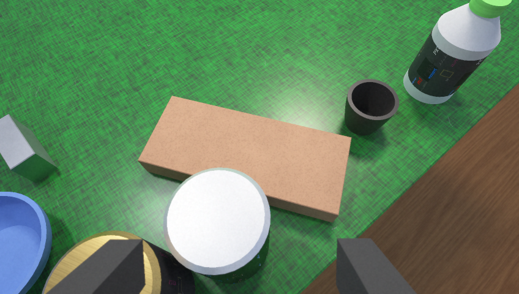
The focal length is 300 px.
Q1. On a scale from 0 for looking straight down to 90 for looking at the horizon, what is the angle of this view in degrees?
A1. approximately 28°

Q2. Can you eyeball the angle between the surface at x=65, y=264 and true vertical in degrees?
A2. approximately 90°

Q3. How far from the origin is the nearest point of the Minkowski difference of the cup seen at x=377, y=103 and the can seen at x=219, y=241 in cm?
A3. approximately 14.4 centimeters

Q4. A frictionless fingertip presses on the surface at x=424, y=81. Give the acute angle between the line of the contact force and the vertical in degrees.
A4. approximately 90°

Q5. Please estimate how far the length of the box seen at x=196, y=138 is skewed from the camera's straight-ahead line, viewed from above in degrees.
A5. approximately 72°

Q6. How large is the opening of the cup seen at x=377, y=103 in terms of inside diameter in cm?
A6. approximately 4.6 centimeters

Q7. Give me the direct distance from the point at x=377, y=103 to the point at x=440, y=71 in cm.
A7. approximately 7.3 centimeters

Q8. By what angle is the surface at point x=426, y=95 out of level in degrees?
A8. approximately 89°

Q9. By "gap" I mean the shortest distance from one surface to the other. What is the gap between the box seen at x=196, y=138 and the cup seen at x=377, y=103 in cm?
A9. approximately 2.0 centimeters

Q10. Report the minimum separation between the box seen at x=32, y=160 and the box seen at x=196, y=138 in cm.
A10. approximately 10.4 centimeters

